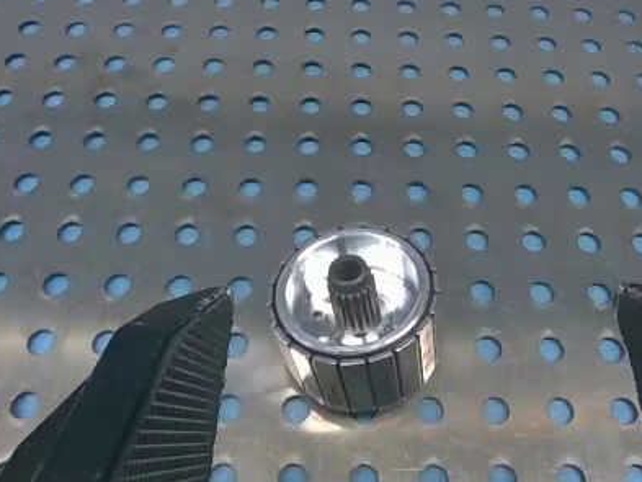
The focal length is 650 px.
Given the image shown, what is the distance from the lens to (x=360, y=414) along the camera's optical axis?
185 mm

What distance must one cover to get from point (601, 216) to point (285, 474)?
138 millimetres

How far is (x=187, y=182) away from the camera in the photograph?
232 mm

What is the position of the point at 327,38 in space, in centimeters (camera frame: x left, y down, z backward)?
(-0.3, -8.4, -26.9)

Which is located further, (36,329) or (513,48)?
(513,48)

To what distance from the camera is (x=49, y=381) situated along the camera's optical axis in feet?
0.633

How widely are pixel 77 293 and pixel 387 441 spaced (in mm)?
107

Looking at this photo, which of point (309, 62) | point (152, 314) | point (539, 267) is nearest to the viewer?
point (152, 314)

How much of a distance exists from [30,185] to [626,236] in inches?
8.23

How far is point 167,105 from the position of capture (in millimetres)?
249

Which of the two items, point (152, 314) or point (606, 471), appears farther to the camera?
point (606, 471)

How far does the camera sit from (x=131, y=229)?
222 mm

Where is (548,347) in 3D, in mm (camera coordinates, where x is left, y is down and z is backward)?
(-71, 33, -200)

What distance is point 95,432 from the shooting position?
66 millimetres

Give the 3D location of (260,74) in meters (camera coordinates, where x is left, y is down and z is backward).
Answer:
(0.024, -0.066, -0.258)

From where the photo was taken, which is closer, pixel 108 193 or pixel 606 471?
pixel 606 471

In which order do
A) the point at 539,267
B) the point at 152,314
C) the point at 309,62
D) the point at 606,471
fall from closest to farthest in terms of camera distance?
the point at 152,314 < the point at 606,471 < the point at 539,267 < the point at 309,62

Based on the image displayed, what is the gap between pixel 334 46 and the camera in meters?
0.266

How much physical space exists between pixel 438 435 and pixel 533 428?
0.028 m

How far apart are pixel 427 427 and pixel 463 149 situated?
0.352 feet

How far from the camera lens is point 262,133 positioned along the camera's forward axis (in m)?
0.243

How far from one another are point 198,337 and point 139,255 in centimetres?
13.5

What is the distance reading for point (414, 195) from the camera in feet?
0.756
